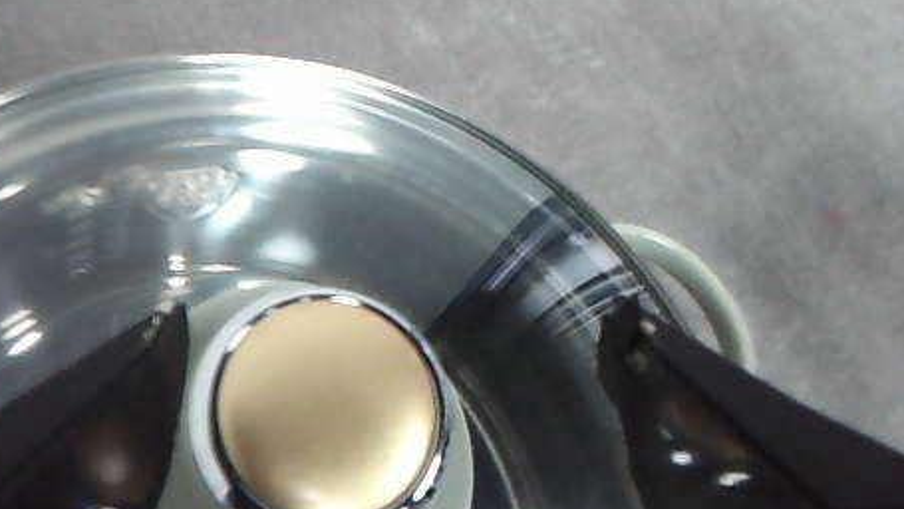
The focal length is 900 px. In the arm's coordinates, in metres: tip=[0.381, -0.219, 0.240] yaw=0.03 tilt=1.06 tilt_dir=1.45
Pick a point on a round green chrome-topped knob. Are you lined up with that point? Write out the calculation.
Round green chrome-topped knob: at (328, 412)
Where the gripper would land if it went straight down: (355, 409)
Gap right in the picture ≈ -0.004 m
Gap up in the picture ≈ -0.001 m
Picture right, in the arm's axes = (cos(yaw), sin(yaw)) = (cos(0.03), sin(0.03)) = (1.000, 0.030)
Picture up, in the arm's axes = (-sin(yaw), cos(yaw)) = (-0.030, 1.000)
Move = gap right × picture right + gap up × picture up = -0.004 × (1.000, 0.030) + (-0.001) × (-0.030, 1.000) = (-0.004, -0.001) m
New position = tip + move = (0.381, -0.219) + (-0.004, -0.001) = (0.377, -0.220) m
Length of the move = √((-0.004)² + (-0.001)²) = 0.004 m
Lined up (within 0.02 m)? 0.004 < 0.02, so yes
